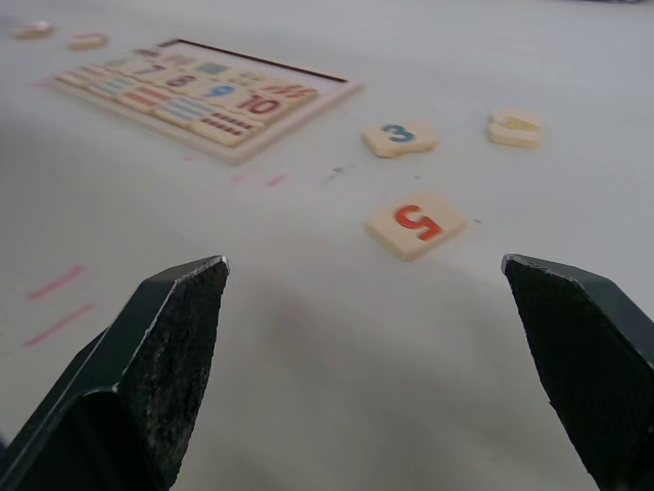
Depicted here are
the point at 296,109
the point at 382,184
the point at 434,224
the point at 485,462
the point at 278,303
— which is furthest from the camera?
the point at 296,109

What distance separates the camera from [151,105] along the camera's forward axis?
0.25 m

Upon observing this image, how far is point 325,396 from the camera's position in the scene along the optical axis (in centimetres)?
11.3

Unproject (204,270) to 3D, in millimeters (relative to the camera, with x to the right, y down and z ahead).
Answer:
(-27, 6, 89)

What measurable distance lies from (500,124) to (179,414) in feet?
0.75

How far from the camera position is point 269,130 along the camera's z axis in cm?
23.1

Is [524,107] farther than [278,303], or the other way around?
[524,107]

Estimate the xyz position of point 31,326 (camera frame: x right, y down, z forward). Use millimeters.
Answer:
(-102, 28, 135)

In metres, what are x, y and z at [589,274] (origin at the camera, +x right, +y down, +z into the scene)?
(0.051, 0.006, 0.076)

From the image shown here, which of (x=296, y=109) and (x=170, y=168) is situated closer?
(x=170, y=168)

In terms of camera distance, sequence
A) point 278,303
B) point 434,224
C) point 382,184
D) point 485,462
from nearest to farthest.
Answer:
point 485,462 < point 278,303 < point 434,224 < point 382,184

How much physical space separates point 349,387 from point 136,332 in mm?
70

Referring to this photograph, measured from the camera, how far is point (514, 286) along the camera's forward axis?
0.10m

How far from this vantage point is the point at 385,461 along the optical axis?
0.327 feet

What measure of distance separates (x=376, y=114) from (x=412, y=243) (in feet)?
0.40

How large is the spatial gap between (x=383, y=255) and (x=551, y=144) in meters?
0.13

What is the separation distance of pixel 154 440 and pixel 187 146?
19.0 centimetres

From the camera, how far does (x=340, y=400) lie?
11.3 cm

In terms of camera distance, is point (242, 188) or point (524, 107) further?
point (524, 107)

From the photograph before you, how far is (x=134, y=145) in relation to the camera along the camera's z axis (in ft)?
0.74

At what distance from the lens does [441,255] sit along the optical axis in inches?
6.19

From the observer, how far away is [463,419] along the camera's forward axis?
0.10 meters
